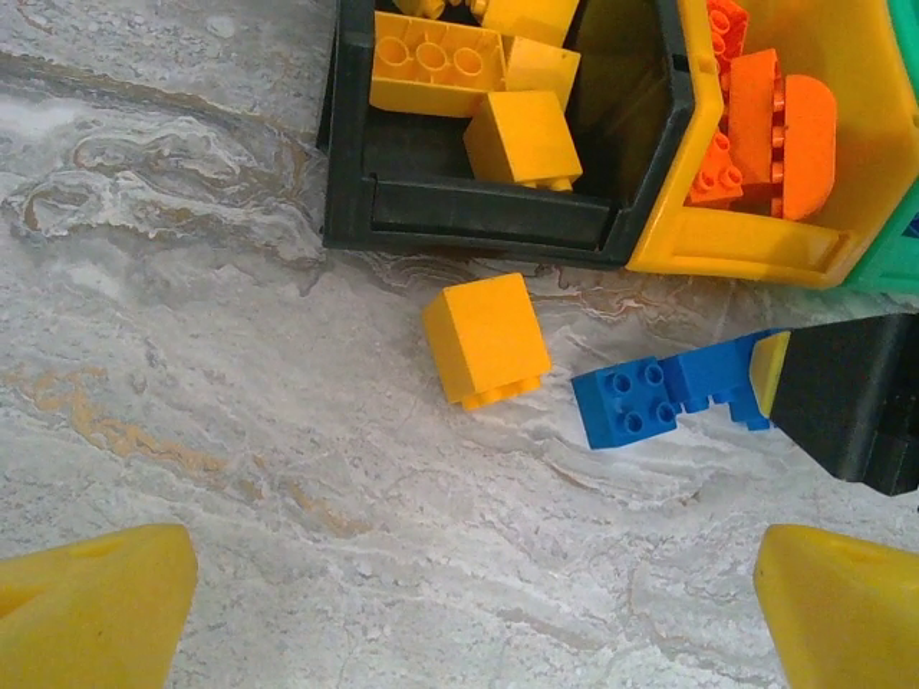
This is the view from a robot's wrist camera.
Which horizontal side of the robot's hand does the yellow-orange bin at 734,251 occupy in the photo? -> Right.
Image question: is the black bin at 474,216 up or down from the loose yellow brick at 486,340? -> Up.
Measured against the black bin at 474,216, does the yellow-orange bin at 734,251 sit left or right in the frame? -> Right.
